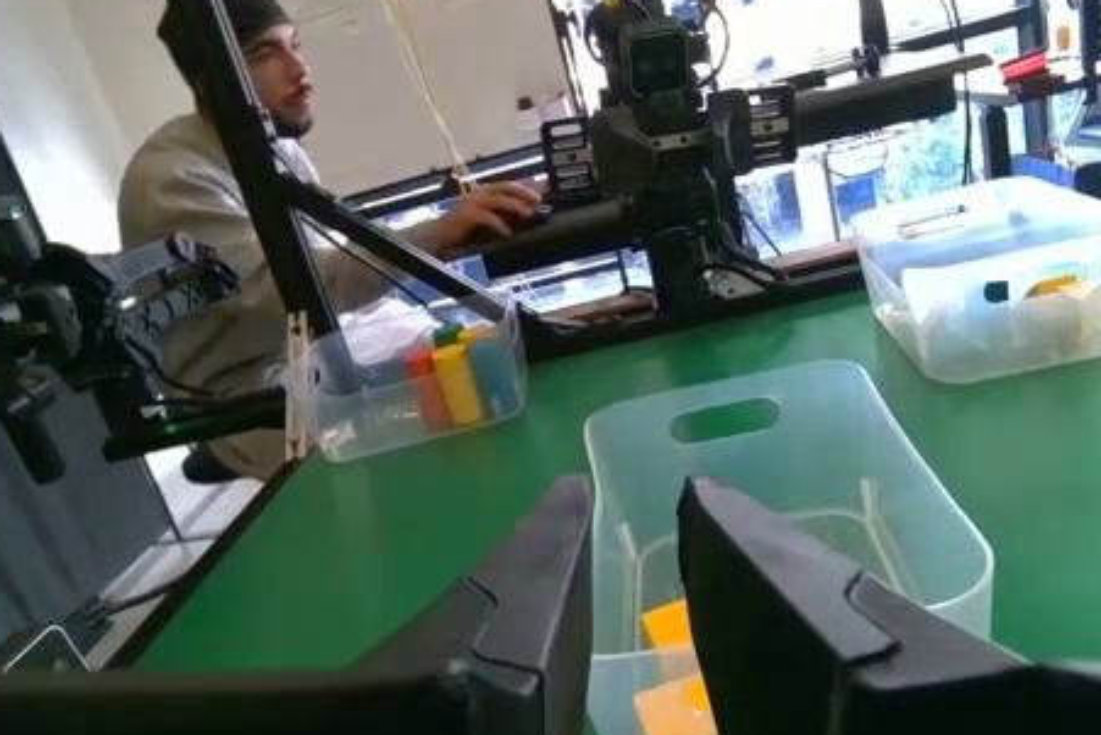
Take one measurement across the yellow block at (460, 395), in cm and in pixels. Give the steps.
True size ≈ 6.5 cm
Edge pixels: (447, 348), (468, 424)
Size in pixels = √((468 − 447)² + (424 − 348)²) = 79 px
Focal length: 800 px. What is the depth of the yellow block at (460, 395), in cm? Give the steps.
Distance from the camera = focal length × true size ÷ size in pixels = 800 × 6.5 ÷ 79 = 65.8 cm
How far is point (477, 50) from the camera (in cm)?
292.8
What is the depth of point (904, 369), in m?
0.552
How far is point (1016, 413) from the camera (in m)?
0.459
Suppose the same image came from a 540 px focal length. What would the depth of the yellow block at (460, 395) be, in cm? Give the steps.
Distance from the camera = focal length × true size ÷ size in pixels = 540 × 6.5 ÷ 79 = 44.4 cm
